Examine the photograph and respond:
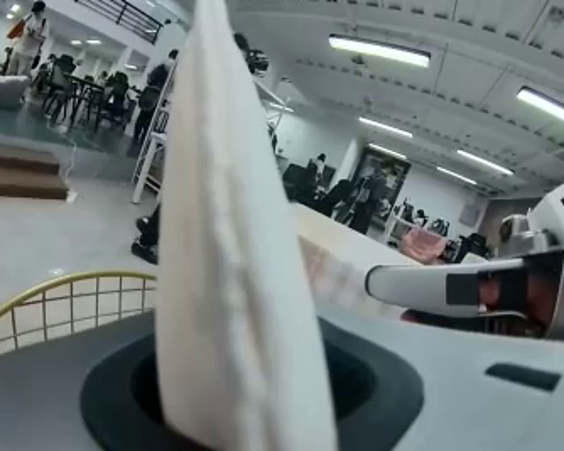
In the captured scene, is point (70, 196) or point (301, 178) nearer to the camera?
point (70, 196)

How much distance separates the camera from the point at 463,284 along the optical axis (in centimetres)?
14.7

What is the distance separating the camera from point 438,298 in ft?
0.511

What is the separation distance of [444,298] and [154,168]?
309.8 centimetres

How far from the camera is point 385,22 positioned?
6.720 feet

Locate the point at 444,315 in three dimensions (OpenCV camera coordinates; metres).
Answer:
(0.105, 0.060, 0.155)

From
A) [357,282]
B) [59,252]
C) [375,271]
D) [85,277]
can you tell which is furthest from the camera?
[59,252]

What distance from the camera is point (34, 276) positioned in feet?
3.165

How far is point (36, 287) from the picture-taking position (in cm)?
22.6

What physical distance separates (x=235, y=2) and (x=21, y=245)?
11.812 ft

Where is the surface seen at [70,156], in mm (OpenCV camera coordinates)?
(-2099, -615, 1949)

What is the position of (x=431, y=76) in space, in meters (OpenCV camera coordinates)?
(2.213, -1.999, 3.040)

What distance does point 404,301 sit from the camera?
172 millimetres

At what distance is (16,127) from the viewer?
5.210ft

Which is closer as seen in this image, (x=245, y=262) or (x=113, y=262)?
(x=245, y=262)

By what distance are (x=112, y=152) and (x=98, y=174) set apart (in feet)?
1.090

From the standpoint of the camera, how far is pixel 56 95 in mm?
2550

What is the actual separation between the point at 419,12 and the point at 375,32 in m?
0.690

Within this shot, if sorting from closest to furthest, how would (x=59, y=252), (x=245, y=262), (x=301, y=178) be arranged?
(x=245, y=262), (x=59, y=252), (x=301, y=178)

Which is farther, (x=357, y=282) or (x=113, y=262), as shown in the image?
(x=113, y=262)

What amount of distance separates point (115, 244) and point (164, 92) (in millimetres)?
1934

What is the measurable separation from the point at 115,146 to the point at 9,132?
143.3 centimetres

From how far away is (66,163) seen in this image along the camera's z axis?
76.22 inches
